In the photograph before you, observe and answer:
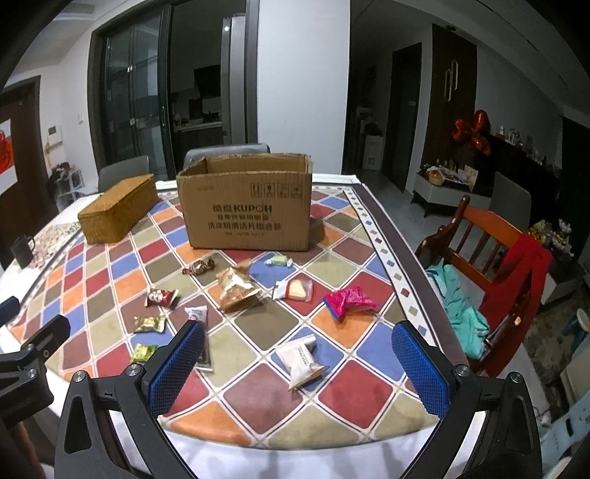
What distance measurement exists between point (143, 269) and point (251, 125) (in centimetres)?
128.7

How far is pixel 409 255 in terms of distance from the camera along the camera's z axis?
409 millimetres

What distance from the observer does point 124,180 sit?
0.56 meters

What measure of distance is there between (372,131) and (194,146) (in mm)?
2838

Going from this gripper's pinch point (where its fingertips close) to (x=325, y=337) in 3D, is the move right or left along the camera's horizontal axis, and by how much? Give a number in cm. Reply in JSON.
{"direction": "right", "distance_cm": 3.2}

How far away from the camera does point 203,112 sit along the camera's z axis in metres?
2.99

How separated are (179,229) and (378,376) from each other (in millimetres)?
491

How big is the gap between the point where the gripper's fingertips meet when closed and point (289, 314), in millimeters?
180

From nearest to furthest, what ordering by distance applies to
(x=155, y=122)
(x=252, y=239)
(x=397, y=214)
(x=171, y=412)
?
(x=171, y=412)
(x=252, y=239)
(x=155, y=122)
(x=397, y=214)

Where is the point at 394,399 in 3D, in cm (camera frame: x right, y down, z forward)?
(10.7, 16.3, 19.9)

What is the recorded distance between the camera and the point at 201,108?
2.96 meters

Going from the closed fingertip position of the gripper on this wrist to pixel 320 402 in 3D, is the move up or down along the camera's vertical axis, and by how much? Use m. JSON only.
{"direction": "down", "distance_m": 0.121}

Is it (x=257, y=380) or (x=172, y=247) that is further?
(x=172, y=247)

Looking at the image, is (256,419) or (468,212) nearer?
(256,419)

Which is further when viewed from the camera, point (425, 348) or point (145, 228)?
point (145, 228)

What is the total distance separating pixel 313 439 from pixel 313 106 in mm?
1553

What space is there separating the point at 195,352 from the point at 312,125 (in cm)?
151.4

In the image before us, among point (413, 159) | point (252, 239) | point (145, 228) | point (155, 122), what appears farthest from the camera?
point (413, 159)

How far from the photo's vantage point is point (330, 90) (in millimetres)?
1166

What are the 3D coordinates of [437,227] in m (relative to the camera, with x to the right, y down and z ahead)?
(1.392, -0.269, 1.976)

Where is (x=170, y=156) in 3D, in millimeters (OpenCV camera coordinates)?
(-1005, -769, 1463)

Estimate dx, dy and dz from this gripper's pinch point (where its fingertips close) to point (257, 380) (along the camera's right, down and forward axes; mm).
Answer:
(-47, 104, 94)

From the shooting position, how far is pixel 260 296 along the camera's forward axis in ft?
1.07

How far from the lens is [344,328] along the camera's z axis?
0.28m

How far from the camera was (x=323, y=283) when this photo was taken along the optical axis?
1.154ft

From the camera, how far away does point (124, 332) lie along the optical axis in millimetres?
248

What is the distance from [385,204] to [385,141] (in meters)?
1.45
